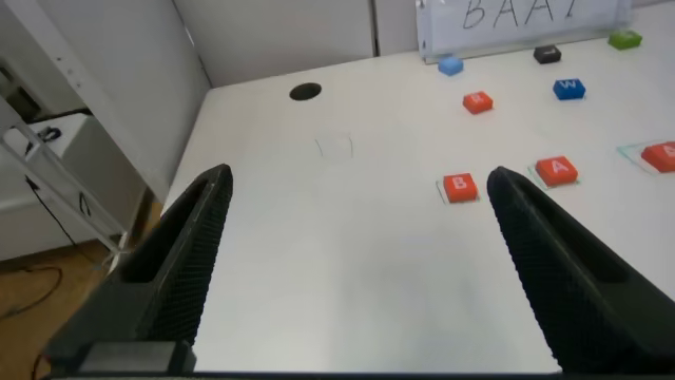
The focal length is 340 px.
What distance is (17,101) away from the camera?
2010mm

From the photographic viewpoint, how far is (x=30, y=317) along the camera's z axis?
4.127 feet

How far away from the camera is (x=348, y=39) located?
640 mm

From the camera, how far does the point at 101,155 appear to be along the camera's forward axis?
127.4 centimetres

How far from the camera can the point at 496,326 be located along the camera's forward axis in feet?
0.939

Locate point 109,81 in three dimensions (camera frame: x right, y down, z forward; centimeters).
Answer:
(-26.8, -12.9, 40.8)

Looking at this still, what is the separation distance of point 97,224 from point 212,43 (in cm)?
99.7

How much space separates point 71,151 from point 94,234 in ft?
1.001

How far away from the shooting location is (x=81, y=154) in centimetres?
117.5

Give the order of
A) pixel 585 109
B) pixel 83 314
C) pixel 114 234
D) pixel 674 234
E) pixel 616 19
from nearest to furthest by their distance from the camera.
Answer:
pixel 83 314, pixel 674 234, pixel 585 109, pixel 616 19, pixel 114 234

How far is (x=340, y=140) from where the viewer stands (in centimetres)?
49.8

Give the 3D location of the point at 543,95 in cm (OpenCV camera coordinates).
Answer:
(31.0, -13.6, 49.2)

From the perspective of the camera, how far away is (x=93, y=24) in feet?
1.293

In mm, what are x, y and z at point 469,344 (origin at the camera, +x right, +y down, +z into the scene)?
(115, 129, 280)

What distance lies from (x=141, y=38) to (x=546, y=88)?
60.1 cm

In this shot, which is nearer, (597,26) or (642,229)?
(642,229)

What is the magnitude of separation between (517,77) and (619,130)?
167 mm

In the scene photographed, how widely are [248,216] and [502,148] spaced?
0.333 m

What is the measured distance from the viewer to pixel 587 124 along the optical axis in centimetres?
43.7

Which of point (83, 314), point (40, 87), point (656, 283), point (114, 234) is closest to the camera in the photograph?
point (83, 314)

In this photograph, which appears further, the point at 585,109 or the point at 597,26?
the point at 597,26

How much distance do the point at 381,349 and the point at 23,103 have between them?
2682 mm

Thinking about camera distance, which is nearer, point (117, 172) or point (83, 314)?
point (83, 314)
